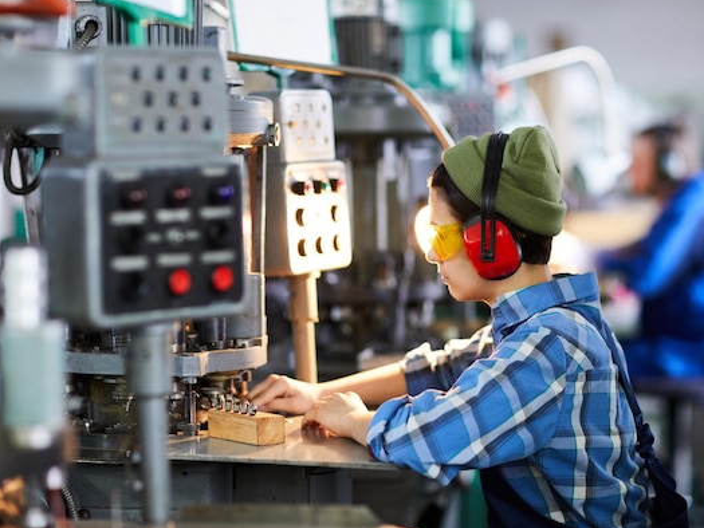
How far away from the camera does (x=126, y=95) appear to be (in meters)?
1.57

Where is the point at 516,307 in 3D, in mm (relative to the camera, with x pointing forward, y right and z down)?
(2187, 267, 70)

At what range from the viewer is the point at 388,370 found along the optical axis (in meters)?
2.51

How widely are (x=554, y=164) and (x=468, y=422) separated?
18.2 inches

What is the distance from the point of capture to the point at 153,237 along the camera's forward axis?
1540 millimetres

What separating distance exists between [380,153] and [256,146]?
137 cm

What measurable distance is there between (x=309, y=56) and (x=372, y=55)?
885 mm

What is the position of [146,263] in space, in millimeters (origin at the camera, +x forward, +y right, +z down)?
(1544, -234, -1)

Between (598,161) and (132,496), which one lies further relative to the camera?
(598,161)

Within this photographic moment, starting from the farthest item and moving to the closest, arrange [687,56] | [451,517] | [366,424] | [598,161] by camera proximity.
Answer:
[687,56], [598,161], [451,517], [366,424]

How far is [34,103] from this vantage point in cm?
139

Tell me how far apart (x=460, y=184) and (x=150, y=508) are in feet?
2.51

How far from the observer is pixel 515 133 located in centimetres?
216

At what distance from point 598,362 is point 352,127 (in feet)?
4.94

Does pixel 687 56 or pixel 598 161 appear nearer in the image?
pixel 598 161

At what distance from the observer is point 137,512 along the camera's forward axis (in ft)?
6.32

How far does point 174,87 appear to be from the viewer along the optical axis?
1.61 m

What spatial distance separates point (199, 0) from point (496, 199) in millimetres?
605

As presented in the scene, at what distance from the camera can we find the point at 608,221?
27.6 ft

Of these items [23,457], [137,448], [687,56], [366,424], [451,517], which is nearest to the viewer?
[23,457]

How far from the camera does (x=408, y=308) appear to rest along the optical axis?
3.70 metres

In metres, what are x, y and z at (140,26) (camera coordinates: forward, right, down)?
(2.22, -0.35, -0.39)

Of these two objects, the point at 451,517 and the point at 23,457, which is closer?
the point at 23,457
